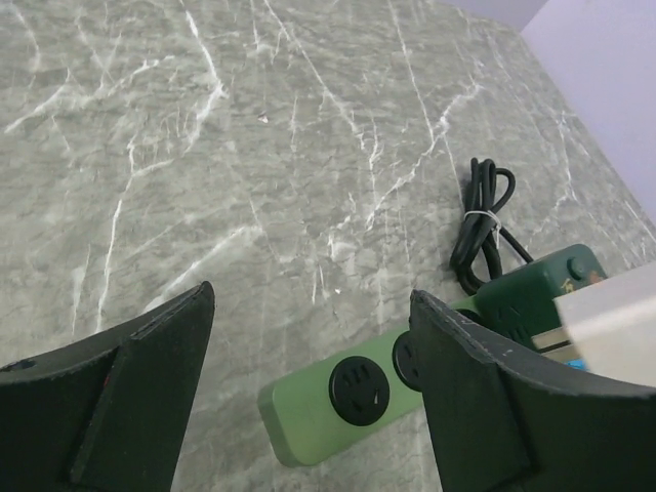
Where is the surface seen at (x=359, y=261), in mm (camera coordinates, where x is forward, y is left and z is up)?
(308, -25, -10)

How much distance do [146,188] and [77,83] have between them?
0.09m

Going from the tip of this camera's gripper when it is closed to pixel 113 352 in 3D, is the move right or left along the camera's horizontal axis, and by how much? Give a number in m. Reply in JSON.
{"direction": "left", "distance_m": 0.040}

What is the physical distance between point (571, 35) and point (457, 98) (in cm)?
38.1

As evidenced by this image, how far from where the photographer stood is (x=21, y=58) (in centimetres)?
26.1

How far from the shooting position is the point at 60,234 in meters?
0.22

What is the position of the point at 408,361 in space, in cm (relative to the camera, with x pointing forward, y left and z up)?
(23.9, -4.9, -6.7)

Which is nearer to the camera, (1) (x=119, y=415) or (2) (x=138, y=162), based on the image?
(1) (x=119, y=415)

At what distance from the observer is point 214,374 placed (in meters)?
0.22

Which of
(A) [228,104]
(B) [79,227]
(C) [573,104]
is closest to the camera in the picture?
(B) [79,227]

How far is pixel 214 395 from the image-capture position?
0.22 metres

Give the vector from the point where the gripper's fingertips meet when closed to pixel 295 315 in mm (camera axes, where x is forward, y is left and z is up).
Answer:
(113, 14, -26)

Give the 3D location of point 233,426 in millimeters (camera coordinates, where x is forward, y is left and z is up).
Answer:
(214, 50, -96)

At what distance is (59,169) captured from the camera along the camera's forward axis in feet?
0.78

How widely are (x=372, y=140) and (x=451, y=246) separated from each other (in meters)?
0.12

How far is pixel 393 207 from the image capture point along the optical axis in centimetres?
35.4

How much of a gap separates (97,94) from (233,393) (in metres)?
0.22

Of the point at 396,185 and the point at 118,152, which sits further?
the point at 396,185

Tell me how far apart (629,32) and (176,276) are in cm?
78.1

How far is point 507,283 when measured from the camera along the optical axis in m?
0.25

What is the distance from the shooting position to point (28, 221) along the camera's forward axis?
0.710 feet

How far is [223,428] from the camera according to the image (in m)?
0.21

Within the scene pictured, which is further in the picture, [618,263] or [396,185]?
[618,263]

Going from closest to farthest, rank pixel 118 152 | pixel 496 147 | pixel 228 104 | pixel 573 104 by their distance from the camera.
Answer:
1. pixel 118 152
2. pixel 228 104
3. pixel 496 147
4. pixel 573 104

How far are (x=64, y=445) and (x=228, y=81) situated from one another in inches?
12.76

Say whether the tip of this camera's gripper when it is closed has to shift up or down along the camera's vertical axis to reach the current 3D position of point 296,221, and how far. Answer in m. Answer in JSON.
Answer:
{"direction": "up", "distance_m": 0.038}

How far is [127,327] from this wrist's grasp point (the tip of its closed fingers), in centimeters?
6.6
